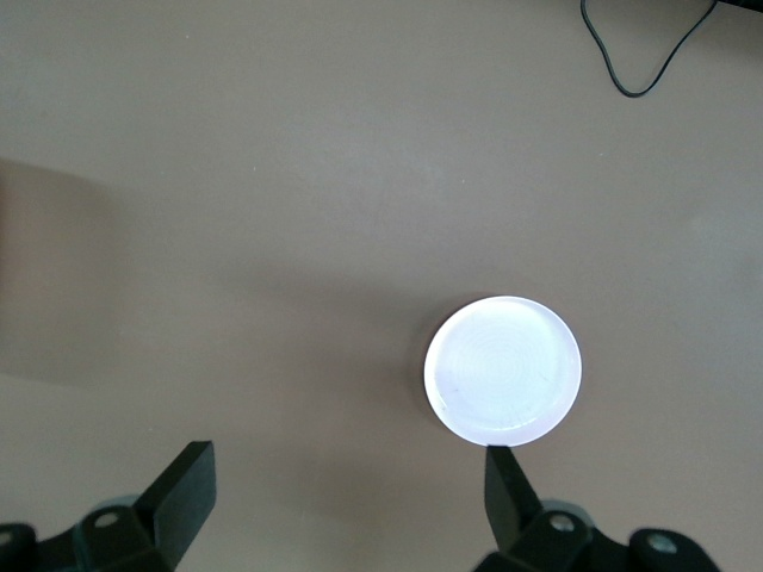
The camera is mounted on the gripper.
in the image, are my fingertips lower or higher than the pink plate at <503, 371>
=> The fingertips are lower in the image.
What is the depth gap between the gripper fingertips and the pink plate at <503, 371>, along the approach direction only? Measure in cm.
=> Around 38.2 cm to go.
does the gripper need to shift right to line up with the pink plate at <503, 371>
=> Yes.
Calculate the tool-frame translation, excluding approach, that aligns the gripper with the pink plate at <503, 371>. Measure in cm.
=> Move the gripper 15.8 cm to the right and 8.6 cm down.
